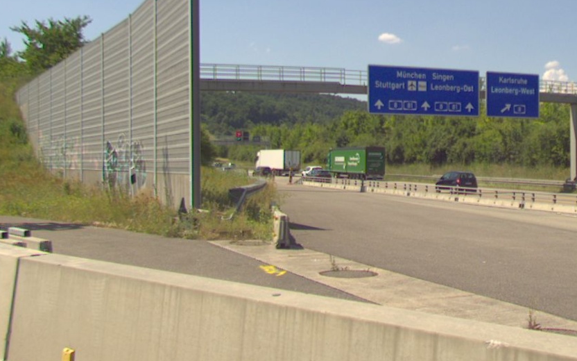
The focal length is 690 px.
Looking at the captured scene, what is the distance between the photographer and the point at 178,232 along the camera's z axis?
567 inches

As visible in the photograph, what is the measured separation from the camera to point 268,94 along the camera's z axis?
48.4m

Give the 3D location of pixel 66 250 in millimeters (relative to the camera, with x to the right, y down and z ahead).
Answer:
(-3580, 1110, 12384)

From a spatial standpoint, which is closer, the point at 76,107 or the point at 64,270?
the point at 64,270

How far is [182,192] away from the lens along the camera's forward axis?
56.6 ft

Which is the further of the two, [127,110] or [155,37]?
[127,110]

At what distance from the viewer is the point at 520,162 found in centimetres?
6801

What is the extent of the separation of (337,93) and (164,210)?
34997mm

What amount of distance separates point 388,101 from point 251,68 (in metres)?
10.1

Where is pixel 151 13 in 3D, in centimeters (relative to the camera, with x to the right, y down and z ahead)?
(-384, -468, 2081)

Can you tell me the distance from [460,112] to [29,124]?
1148 inches

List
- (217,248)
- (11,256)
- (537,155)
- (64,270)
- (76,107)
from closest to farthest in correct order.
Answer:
(11,256) < (64,270) < (217,248) < (76,107) < (537,155)

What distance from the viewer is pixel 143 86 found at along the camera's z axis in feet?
70.8

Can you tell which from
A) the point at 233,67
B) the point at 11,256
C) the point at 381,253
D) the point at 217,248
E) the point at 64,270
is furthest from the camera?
the point at 233,67

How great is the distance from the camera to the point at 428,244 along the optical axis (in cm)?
1316

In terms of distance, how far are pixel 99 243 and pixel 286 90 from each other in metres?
35.8

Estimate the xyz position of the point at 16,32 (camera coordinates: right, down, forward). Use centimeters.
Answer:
(-2102, -1142, 5907)

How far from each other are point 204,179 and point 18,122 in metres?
32.8

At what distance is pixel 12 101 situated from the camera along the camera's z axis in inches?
1984

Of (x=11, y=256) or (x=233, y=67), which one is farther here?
(x=233, y=67)

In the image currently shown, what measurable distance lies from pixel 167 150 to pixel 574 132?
1766 inches

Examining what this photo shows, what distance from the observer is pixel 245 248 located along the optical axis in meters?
12.2

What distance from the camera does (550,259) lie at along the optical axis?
35.4 ft
